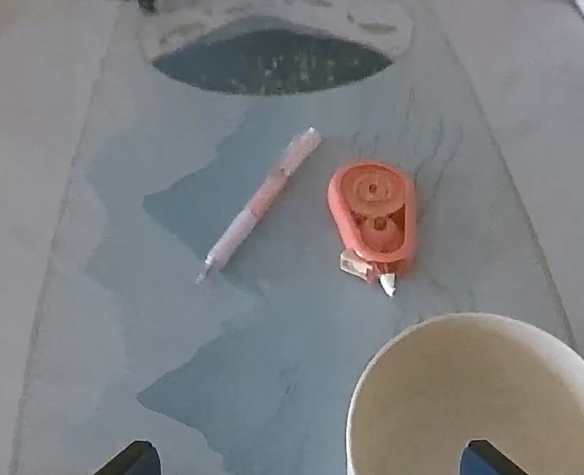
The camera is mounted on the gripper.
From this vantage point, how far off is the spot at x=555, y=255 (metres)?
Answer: approximately 0.356 metres
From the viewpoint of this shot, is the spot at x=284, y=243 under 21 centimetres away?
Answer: no
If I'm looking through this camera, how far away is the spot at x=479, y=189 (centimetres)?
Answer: approximately 39.4 centimetres
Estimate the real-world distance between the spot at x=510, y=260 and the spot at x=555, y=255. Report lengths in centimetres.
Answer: approximately 3.1 centimetres
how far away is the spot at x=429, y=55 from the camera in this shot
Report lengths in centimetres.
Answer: approximately 50.2 centimetres
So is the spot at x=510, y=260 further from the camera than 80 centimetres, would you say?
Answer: no
